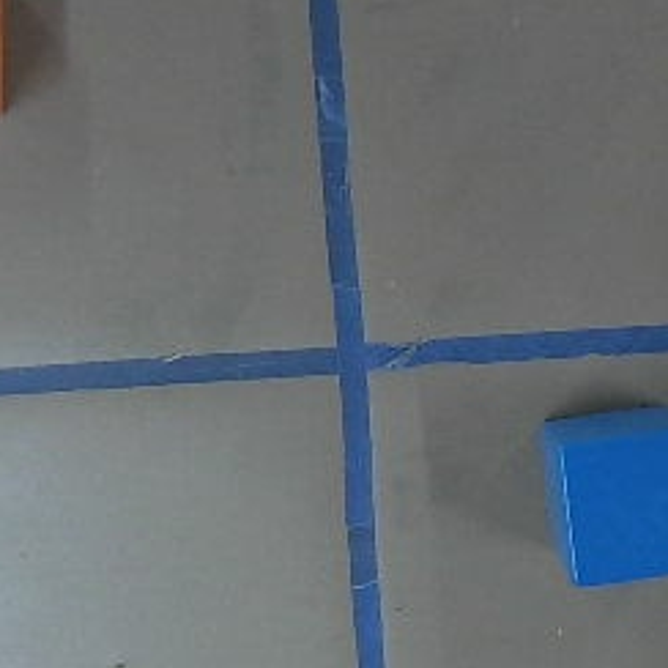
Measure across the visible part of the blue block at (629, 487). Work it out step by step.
Real span ≈ 5.8 cm
Endpoints: (622, 413), (638, 579)
Span in the image = √((638 − 622)² + (579 − 413)²) = 167 px
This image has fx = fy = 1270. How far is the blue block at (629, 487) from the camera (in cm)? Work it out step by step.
Depth = focal length × real span / span in the image = 1270 × 5.8 / 167 = 44.1 cm
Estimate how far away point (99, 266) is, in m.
0.446
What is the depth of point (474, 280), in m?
0.450
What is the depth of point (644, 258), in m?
0.450
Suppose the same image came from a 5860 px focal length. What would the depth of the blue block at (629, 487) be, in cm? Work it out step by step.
Depth = focal length × real span / span in the image = 5860 × 5.8 / 167 = 203.5 cm
